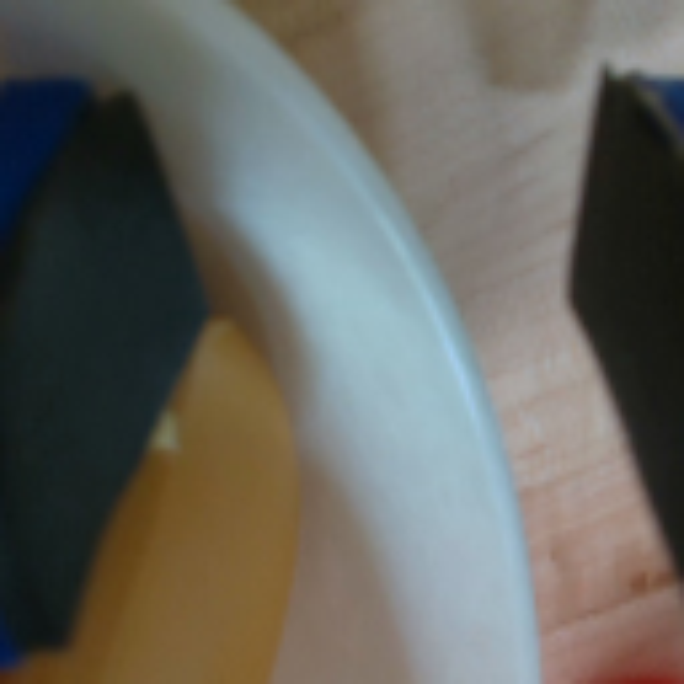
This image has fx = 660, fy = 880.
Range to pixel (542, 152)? The depth is 8.8 centimeters.
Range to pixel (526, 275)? The depth is 9.8 centimeters.
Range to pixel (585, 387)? The depth is 10.9 centimeters.
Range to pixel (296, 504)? The depth is 10.7 centimeters.
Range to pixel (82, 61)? The depth is 7.9 centimeters.
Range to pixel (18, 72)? The depth is 7.9 centimeters.
